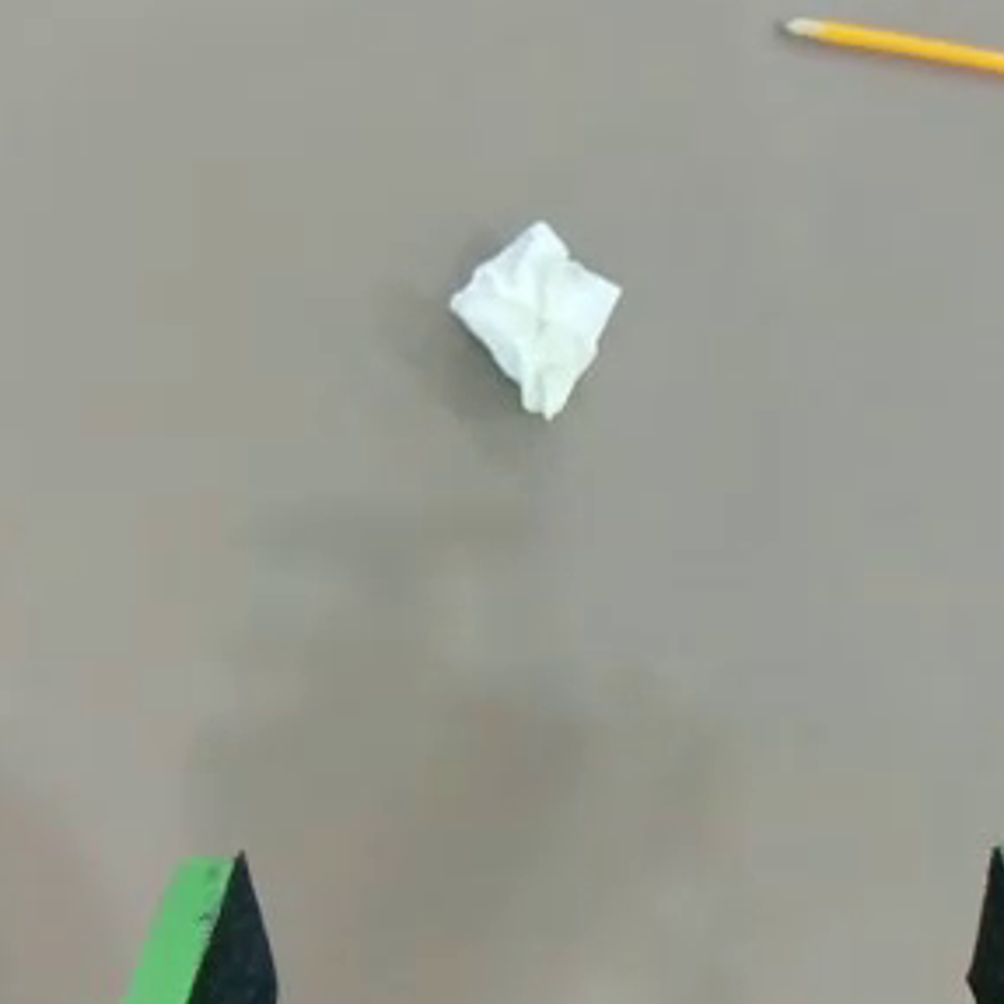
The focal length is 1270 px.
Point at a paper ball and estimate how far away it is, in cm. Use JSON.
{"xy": [540, 316], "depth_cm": 40.7}
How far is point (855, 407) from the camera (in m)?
0.446
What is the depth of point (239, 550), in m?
0.396
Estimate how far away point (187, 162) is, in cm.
40.5
